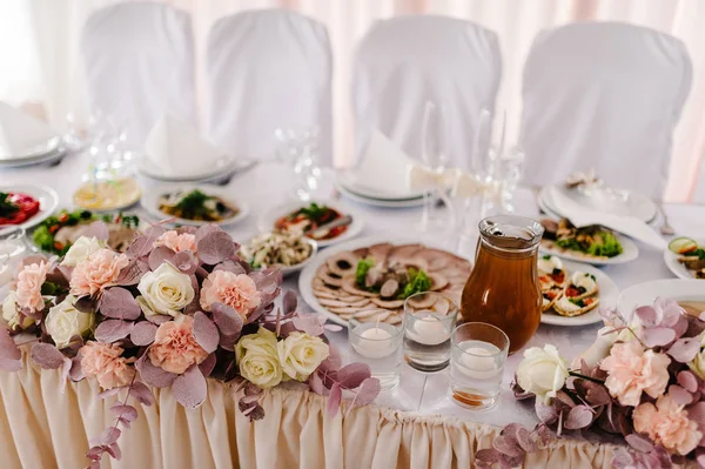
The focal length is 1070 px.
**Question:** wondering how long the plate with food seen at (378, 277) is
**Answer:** around 33 centimetres

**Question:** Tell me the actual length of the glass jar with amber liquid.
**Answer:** around 23 centimetres

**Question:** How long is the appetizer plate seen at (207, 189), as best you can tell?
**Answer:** around 24 centimetres

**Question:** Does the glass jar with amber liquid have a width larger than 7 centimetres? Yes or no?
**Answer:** yes

